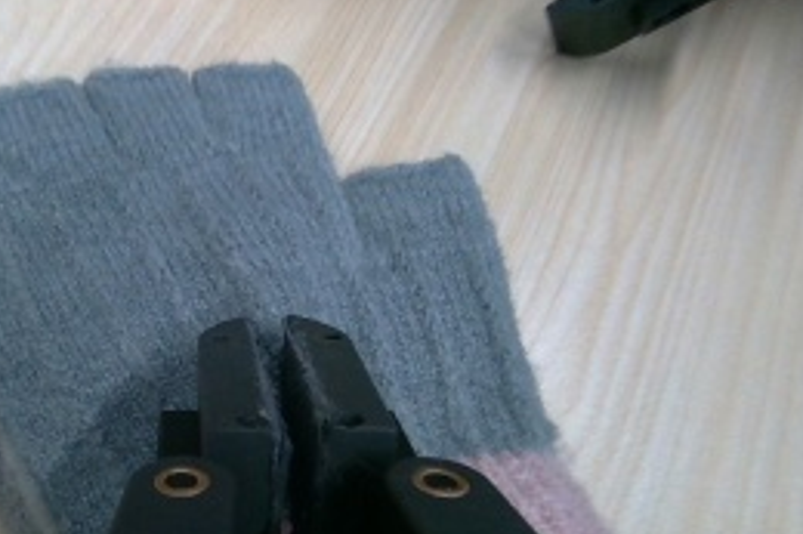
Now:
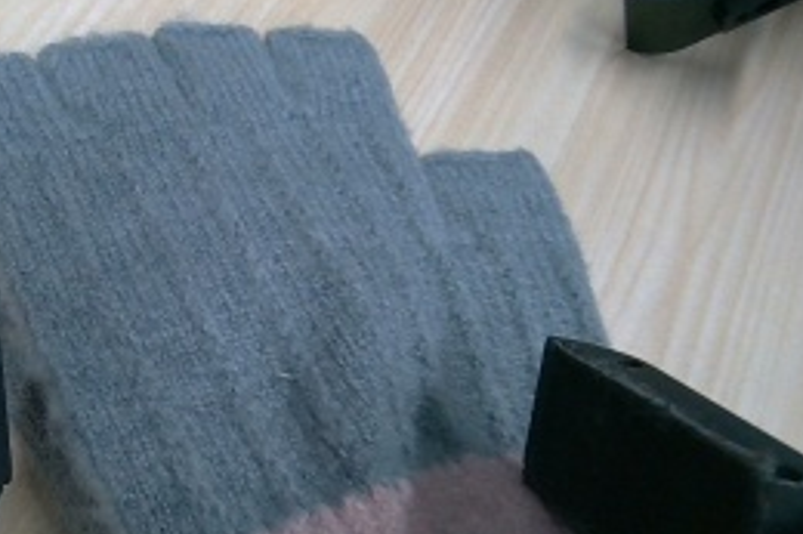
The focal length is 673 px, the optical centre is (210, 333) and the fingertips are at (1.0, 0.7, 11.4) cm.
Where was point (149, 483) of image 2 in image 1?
[95, 517]
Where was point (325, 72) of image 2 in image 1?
[249, 107]
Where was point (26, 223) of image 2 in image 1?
out of view
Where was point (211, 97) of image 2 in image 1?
[138, 142]
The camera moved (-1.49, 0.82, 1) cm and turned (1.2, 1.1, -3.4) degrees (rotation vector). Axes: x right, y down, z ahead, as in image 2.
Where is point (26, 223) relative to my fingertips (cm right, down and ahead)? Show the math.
In image 1: out of view, so can't triangulate
Depth ≈ 10.6 cm
Right of the camera = (x - centre x) * depth / focal length = (26 - 210) * 10.6 / 673 = -2.9 cm
Down from the camera = (y - centre y) * depth / focal length = (223 - 333) * 10.6 / 673 = -1.7 cm
From the fingertips = (right, down, depth) - fingertips = (-2.9, -1.7, 10.6) - (1.0, 0.7, 11.4) = (-3.9, -2.4, -0.8) cm
Between the fingers? no
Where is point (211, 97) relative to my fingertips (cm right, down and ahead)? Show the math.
In image 1: (138, 142)
Lens distortion: small
Without the rotation = (138, 142) rotated by (-1.2, -1.1, 3.4) degrees = (136, 152)
Disparity in x = 136 - 211 = -75 px
Pixels from centre = 136 - 210 = -74 px
Depth = (focal length * move right - pixels from centre * move ahead) / disparity = (673 * (-1.49) - (-74) * 1) / (-75) = (-1002.77 - (-74)) / (-75) = -928.77 / (-75) = 12.4 cm
Right of the camera = (x - centre x) * depth / focal length = (211 - 210) * 12.4 / 673 = 0.0 cm
Down from the camera = (y - centre y) * depth / focal length = (97 - 333) * 12.4 / 673 = -4.3 cm
From the fingertips = (right, down, depth) - fingertips = (0.0, -4.3, 12.4) - (1.0, 0.7, 11.4) = (-1.0, -5.0, 1.0) cm
Between the fingers? no
